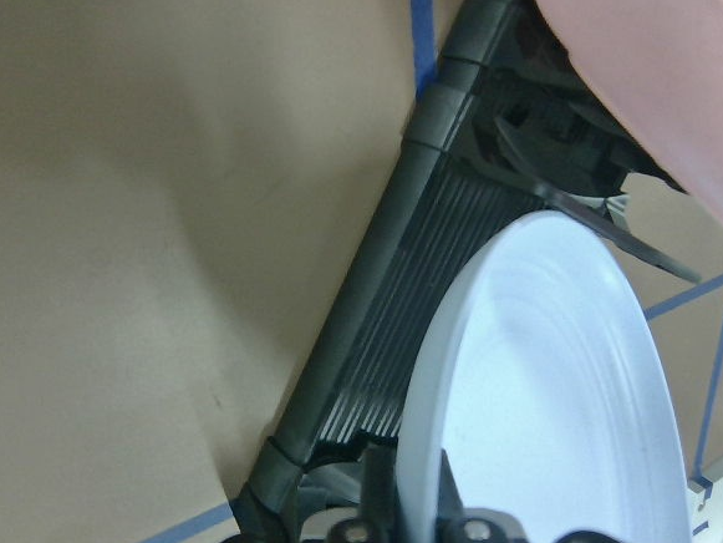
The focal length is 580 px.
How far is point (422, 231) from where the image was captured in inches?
8.92

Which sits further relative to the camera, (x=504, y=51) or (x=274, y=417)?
(x=274, y=417)

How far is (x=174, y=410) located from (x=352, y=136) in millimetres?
126

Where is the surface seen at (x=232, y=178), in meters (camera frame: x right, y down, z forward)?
(-0.046, -0.033, 0.204)

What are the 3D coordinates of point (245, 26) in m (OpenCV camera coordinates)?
(-0.038, -0.080, 0.188)

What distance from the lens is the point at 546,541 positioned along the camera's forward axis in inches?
8.67

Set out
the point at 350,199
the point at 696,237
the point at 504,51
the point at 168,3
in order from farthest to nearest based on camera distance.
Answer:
the point at 696,237 > the point at 350,199 > the point at 504,51 > the point at 168,3

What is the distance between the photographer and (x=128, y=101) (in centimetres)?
18.0

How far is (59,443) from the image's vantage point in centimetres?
20.6

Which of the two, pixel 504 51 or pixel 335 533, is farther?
pixel 504 51

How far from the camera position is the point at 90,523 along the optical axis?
0.223 metres

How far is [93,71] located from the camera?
0.565 ft

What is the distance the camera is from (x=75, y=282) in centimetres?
19.0

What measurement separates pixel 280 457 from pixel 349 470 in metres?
0.029

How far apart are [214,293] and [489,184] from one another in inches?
4.55

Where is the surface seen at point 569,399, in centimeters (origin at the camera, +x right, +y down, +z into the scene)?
(8.3, 5.1, 23.1)

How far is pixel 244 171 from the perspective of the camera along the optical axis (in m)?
0.205

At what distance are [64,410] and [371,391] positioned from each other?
0.382 ft

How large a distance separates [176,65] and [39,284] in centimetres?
8.3

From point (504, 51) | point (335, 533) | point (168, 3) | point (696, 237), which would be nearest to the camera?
point (335, 533)

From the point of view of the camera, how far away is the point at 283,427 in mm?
245

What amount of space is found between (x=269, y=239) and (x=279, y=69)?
6.1 centimetres

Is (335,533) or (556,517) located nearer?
(335,533)
